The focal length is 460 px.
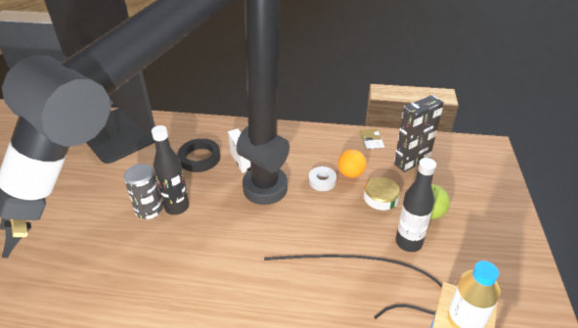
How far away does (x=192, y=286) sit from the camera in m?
0.951

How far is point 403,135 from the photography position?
1.139m

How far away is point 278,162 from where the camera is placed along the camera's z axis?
41.48 inches

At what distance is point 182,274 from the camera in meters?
0.972

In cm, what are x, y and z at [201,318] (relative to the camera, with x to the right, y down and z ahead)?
(-16.6, 29.5, 89.8)

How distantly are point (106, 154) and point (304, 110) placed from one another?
183.8 cm

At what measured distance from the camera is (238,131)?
120.9 cm

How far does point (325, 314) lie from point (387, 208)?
0.310 meters

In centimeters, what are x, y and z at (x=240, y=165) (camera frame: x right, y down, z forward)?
(-12.7, 0.5, 119.7)

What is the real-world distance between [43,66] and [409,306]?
0.751m

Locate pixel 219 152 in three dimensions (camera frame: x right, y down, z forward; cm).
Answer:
(-18.5, -3.2, 122.8)

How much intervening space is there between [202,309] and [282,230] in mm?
248

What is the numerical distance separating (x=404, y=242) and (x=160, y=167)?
1.800 feet

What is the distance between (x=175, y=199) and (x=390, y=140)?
612mm

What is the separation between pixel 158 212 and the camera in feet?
3.573

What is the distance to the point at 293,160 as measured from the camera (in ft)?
4.054

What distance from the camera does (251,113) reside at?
3.200ft

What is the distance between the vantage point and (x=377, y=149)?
126.5 centimetres
